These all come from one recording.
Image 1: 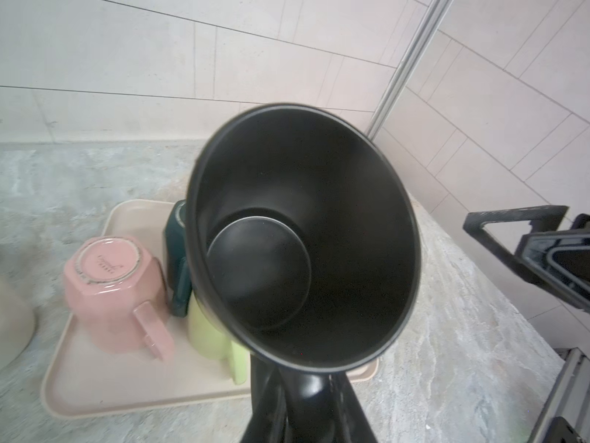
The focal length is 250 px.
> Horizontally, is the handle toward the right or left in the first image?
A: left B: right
A: left
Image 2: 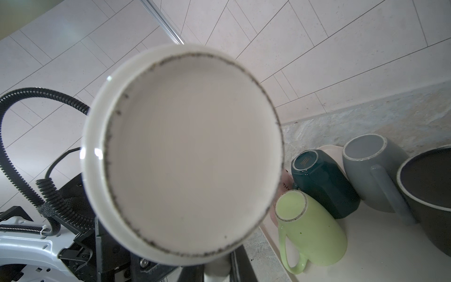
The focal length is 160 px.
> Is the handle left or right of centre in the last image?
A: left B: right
B: right
